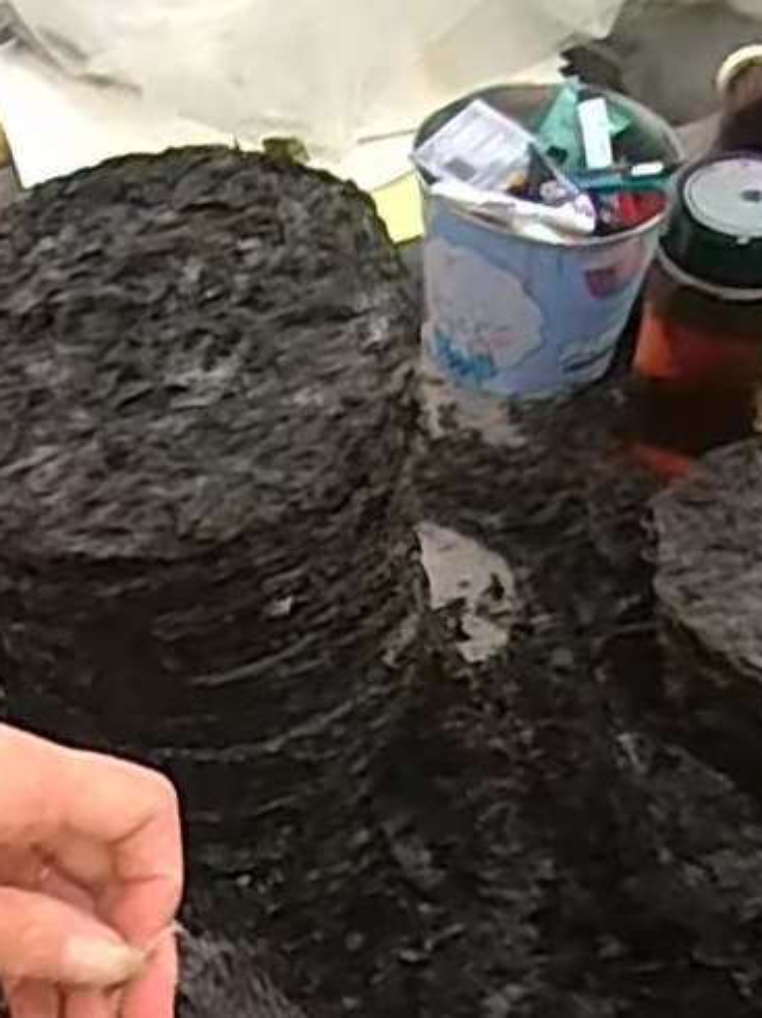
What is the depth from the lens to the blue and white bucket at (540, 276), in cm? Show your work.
Edge pixels: (545, 84), (545, 400)
Physical span parallel to the image plane ≈ 19.3 cm
Apparent span = 400 − 84 = 316 px
Focal length ≈ 1380 px
Distance from the camera = focal length × physical span ÷ apparent span = 1380 × 19.3 ÷ 316 = 84.3 cm
